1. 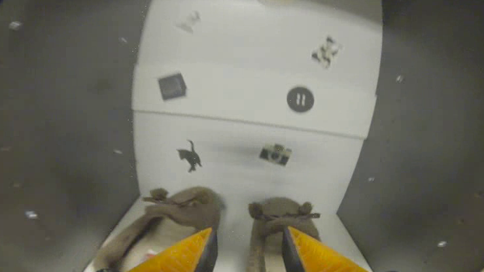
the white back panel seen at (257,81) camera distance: 27.4 cm
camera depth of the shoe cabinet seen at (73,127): 15.5 cm
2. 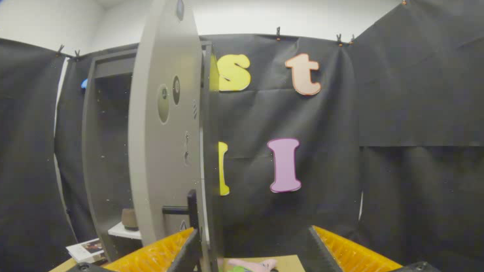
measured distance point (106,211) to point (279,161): 83.7 cm
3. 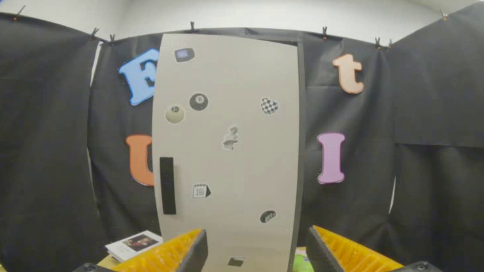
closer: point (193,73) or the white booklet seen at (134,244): Point (193,73)
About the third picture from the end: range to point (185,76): 27.3 cm
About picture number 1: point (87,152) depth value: 18.0 cm
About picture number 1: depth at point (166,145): 29.9 cm
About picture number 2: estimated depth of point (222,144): 107.0 cm
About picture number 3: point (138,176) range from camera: 99.8 cm
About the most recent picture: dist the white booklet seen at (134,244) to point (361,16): 211.2 cm
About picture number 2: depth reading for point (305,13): 118.4 cm
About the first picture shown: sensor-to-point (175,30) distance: 25.6 cm
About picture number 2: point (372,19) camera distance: 114.5 cm
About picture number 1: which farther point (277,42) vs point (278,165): Point (278,165)
